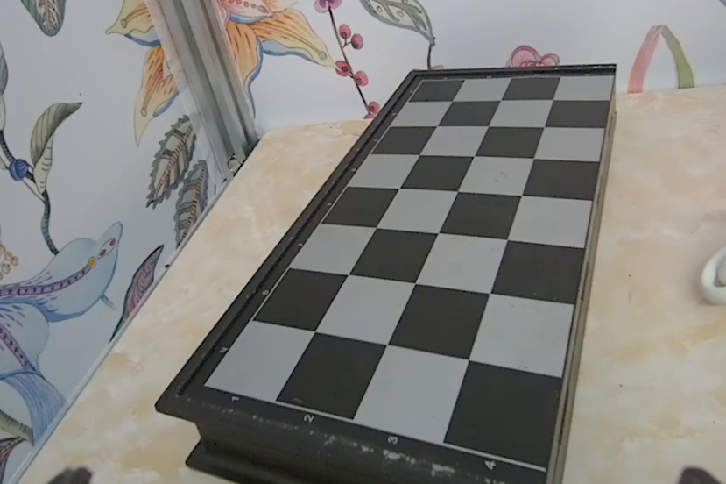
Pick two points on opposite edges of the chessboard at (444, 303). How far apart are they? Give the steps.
Real size ≈ 16.1 cm
Opposite edges: (254, 276), (582, 324)
Size in the image = √((582 - 254)² + (324 - 276)²) = 331 px
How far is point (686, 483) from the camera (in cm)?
9.2
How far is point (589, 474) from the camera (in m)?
0.23
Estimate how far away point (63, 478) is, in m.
0.09
